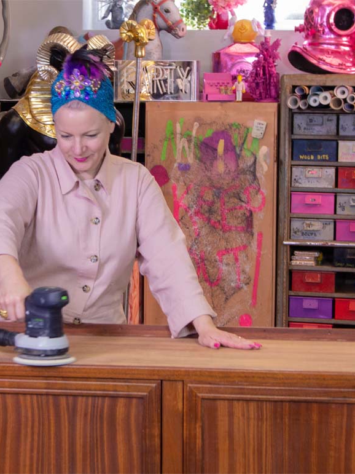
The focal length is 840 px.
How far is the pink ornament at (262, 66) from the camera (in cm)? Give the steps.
Edges: (264, 36), (263, 101)
Real span: about 36.4 cm
Apparent span = sqrt((264 - 263)^2 + (101 - 36)^2) = 65 px
Distance = focal length * real span / apparent span = 840 * 36.4 / 65 = 470.4 cm
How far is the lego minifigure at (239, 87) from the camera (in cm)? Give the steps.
Edges: (237, 74), (241, 101)
Real span: about 15.2 cm
Apparent span = sqrt((241 - 237)^2 + (101 - 74)^2) = 27 px
Distance = focal length * real span / apparent span = 840 * 15.2 / 27 = 472.9 cm
